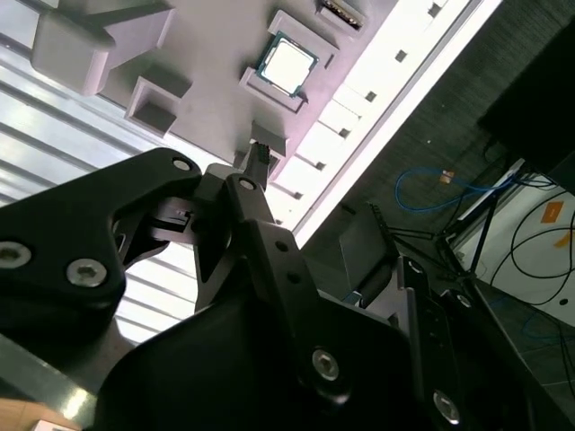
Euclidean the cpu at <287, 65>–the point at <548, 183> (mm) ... 1214
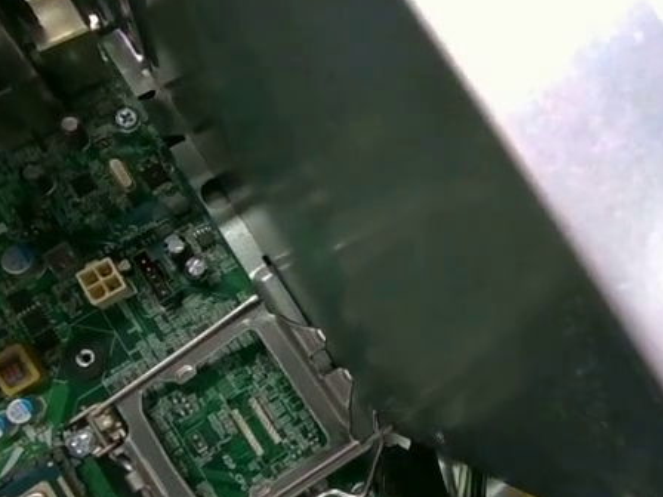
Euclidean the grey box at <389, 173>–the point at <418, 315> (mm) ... 27
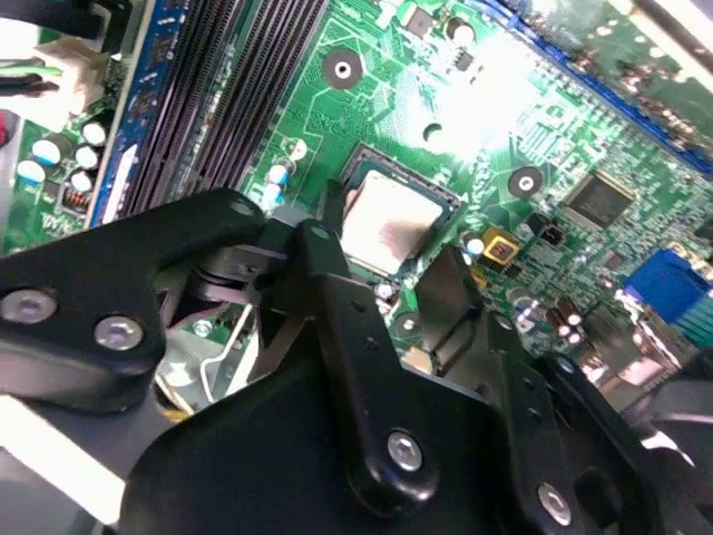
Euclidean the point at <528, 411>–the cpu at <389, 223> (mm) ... 88
